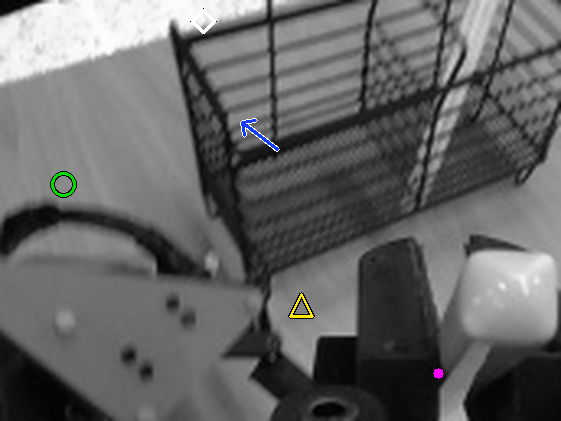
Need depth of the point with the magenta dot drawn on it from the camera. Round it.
around 8 centimeters

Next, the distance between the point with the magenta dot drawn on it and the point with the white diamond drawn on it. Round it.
around 157 centimeters

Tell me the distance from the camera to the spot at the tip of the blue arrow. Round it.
around 50 centimeters

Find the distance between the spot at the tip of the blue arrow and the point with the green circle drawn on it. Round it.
around 12 centimeters

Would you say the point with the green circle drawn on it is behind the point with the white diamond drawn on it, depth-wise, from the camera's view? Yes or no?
no

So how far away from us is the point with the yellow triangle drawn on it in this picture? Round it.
around 41 centimeters

